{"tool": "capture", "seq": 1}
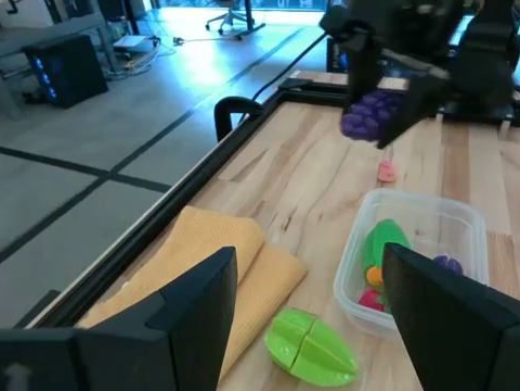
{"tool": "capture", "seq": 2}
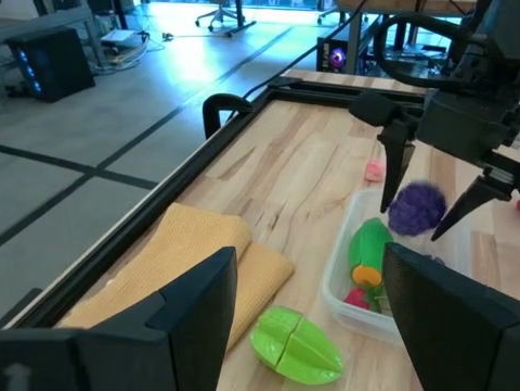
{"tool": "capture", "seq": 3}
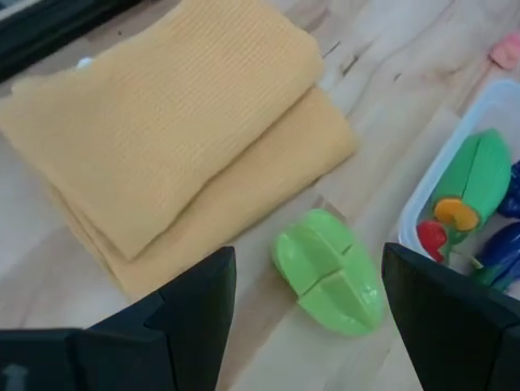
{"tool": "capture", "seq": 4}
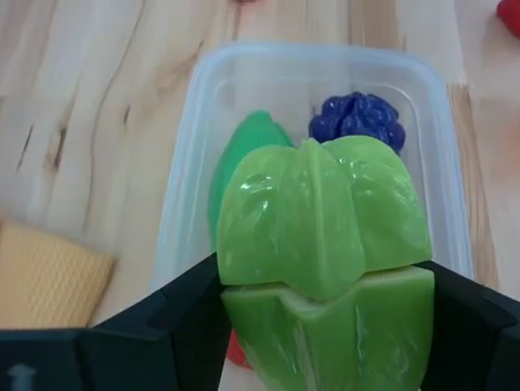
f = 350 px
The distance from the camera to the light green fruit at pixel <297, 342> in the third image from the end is 27.5 cm.
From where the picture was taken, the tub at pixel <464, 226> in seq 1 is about 36.3 cm away.
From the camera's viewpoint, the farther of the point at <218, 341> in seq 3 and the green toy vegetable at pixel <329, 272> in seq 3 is the green toy vegetable at pixel <329, 272> in seq 3.
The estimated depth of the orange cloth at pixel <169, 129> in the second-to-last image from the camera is 20.2 cm.
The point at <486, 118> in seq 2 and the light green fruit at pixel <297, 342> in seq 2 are 21.4 cm apart.
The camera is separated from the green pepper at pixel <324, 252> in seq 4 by 7.4 cm.
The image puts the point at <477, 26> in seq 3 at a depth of 34.6 cm.
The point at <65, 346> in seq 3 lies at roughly 3.6 cm from the camera.
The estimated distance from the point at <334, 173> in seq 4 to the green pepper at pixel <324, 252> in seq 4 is 1.8 cm.
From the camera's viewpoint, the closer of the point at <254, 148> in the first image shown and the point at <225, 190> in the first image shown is the point at <225, 190> in the first image shown.
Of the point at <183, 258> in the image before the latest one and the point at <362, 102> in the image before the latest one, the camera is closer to the point at <183, 258> in the image before the latest one.
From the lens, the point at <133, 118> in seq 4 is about 22.2 cm away.
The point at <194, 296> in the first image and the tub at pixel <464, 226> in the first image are 37.2 cm apart.
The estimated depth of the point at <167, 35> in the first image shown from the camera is 458.7 cm.
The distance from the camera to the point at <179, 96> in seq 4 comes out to 22.8 cm.
